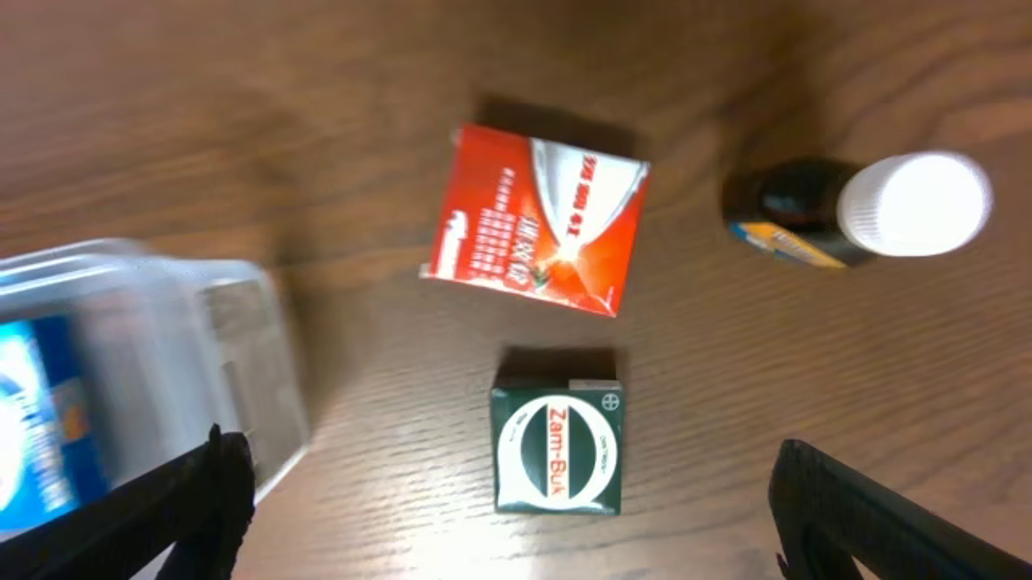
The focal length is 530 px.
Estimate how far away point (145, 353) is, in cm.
28.5
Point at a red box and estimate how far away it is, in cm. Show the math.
Location: (542, 198)
Endpoints: (445, 199), (633, 240)
Apparent size = sqrt((633 - 445)^2 + (240 - 199)^2) = 192 px
Actual size: about 8.5 cm
Depth = focal length * actual size / apparent size = 530 * 8.5 / 192 = 23.5 cm
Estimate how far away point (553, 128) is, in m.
0.26
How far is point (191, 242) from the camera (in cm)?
27.9
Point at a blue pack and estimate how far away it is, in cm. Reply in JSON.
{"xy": [52, 474], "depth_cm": 26.0}
